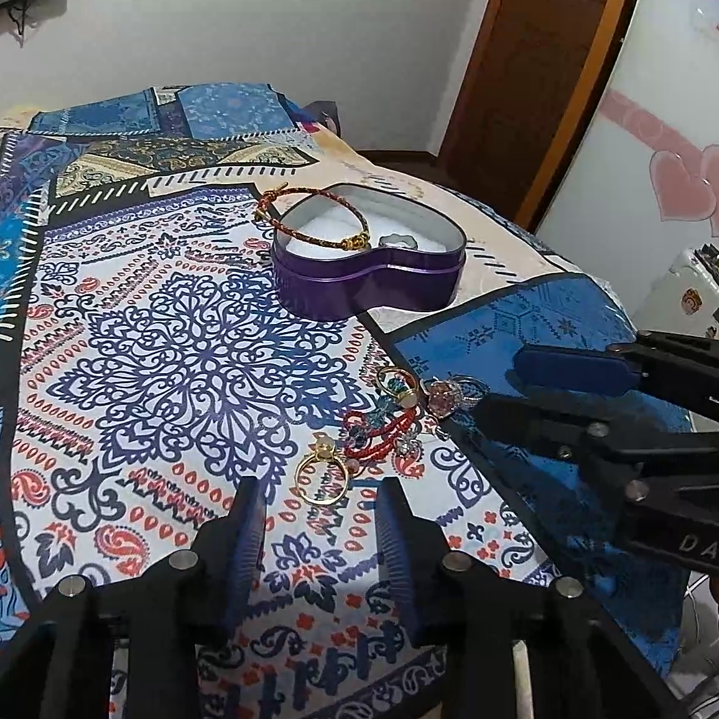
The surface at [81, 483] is 0.021 m above the bed.
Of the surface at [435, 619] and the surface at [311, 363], the surface at [311, 363] is lower.
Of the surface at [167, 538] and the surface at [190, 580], the surface at [167, 538] is lower.
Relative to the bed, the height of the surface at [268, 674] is 0.015 m.
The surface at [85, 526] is 0.021 m above the bed.
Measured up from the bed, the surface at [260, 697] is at 0.017 m.
